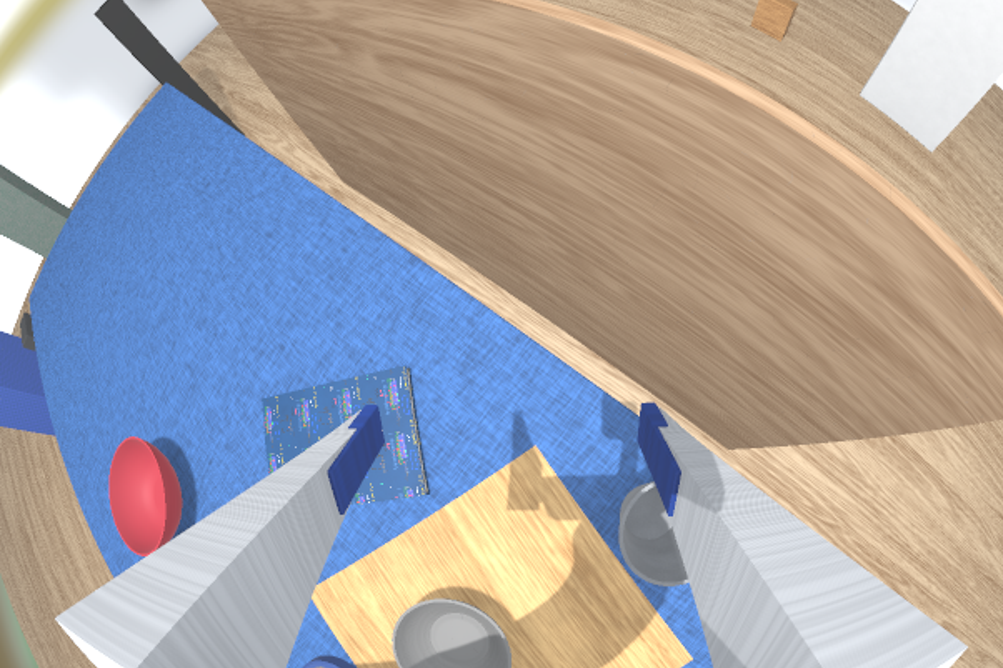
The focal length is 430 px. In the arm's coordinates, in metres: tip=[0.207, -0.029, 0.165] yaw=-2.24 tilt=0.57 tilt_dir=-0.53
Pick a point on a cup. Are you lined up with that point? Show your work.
Cup: pixel (650, 538)
Spot straight below the gripper: (549, 442)
Error right in the image ≈ 0.095 m
Error up in the image ≈ -0.097 m
Image right, in the arm's axes = (cos(yaw), sin(yaw)) = (cos(-2.24), sin(-2.24)) = (-0.620, -0.784)
Image up, in the arm's axes = (-sin(yaw), cos(yaw)) = (0.784, -0.620)
Move = error right × image right + error up × image up = 0.095 × (-0.620, -0.784) + (-0.097) × (0.784, -0.620) = (-0.135, -0.014) m
Target = tip + move = (0.207, -0.029) + (-0.135, -0.014) = (0.072, -0.043) m
Distance to move = √((-0.135)² + (-0.014)²) = 0.136 m
Lined up (within 0.02 m)? 0.136 ≥ 0.02, so no
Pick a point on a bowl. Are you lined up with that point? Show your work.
Bowl: pixel (452, 650)
Spot straight below the gripper: (549, 442)
Error right in the image ≈ -0.100 m
Error up in the image ≈ -0.220 m
Image right, in the arm's axes = (cos(yaw), sin(yaw)) = (cos(-2.24), sin(-2.24)) = (-0.620, -0.784)
Image up, in the arm's axes = (-sin(yaw), cos(yaw)) = (0.784, -0.620)
Move = error right × image right + error up × image up = -0.100 × (-0.620, -0.784) + (-0.220) × (0.784, -0.620) = (-0.110, 0.215) m
Target = tip + move = (0.207, -0.029) + (-0.110, 0.215) = (0.097, 0.186) m
Distance to move = √((-0.110)² + 0.215²) = 0.242 m
Lined up (within 0.02 m)? 0.242 ≥ 0.02, so no
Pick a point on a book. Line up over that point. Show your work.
Book: pixel (332, 407)
Spot straight below the gripper: (549, 442)
Error right in the image ≈ -0.229 m
Error up in the image ≈ 0.035 m
Image right, in the arm's axes = (cos(yaw), sin(yaw)) = (cos(-2.24), sin(-2.24)) = (-0.620, -0.784)
Image up, in the arm's axes = (-sin(yaw), cos(yaw)) = (0.784, -0.620)
Move = error right × image right + error up × image up = -0.229 × (-0.620, -0.784) + 0.035 × (0.784, -0.620) = (0.169, 0.158) m
Target = tip + move = (0.207, -0.029) + (0.169, 0.158) = (0.376, 0.129) m
Distance to move = √(0.169² + 0.158²) = 0.231 m
Lined up to begin with (within 0.02 m)? 0.231 ≥ 0.02, so no
